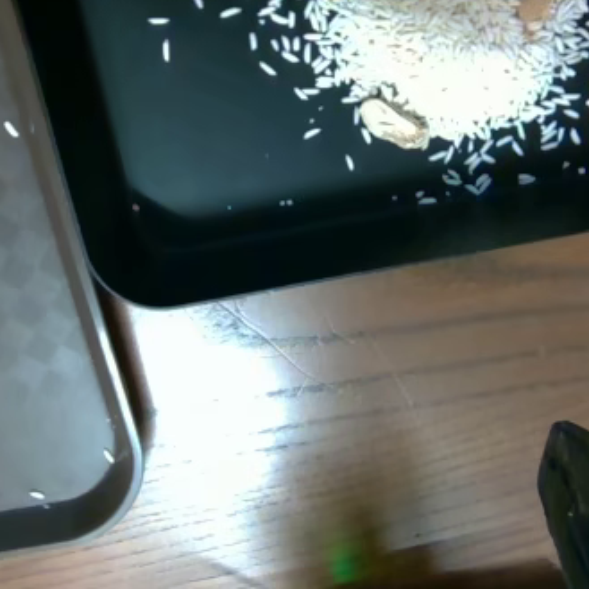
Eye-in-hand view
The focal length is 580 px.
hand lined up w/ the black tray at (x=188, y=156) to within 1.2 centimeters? nope
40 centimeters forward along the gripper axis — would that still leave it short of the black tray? nope
